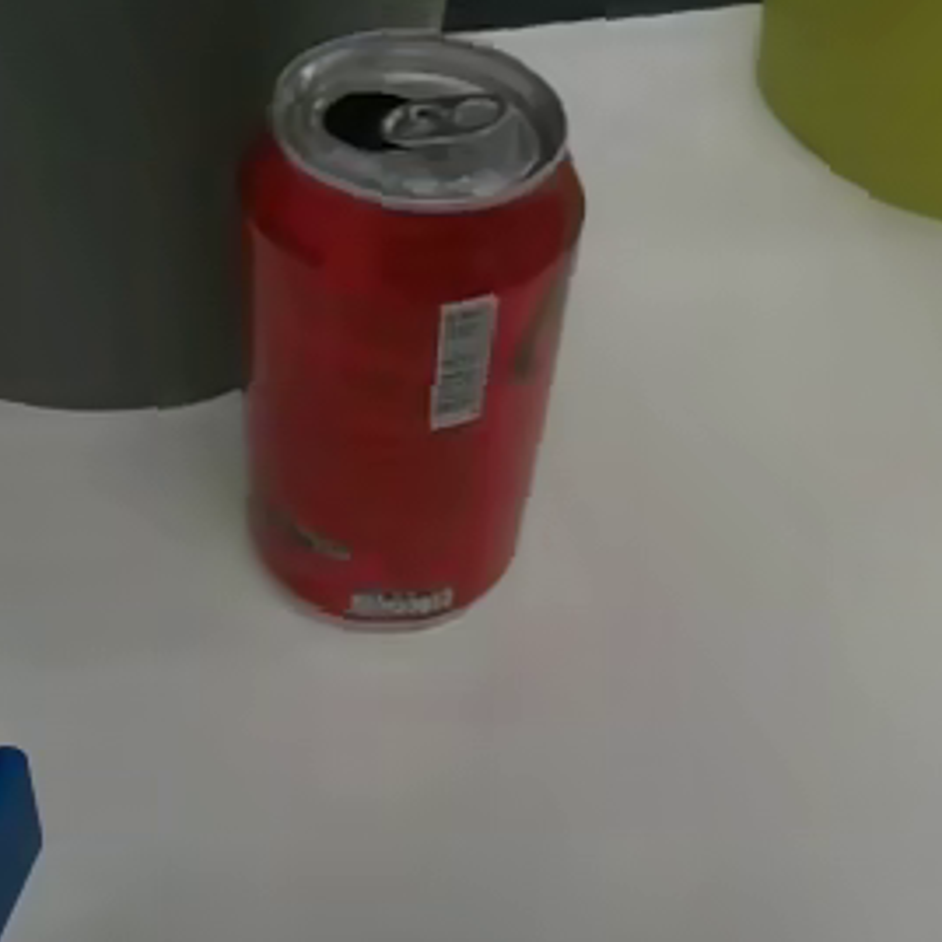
Measured end to end, the can located at (407,250) is approximately 12.6 centimeters.
A grasp on the can located at (407,250) requires a jaw opening of about 5.8 centimeters.
The range from the camera to the can located at (407,250) is 23.5 centimeters.
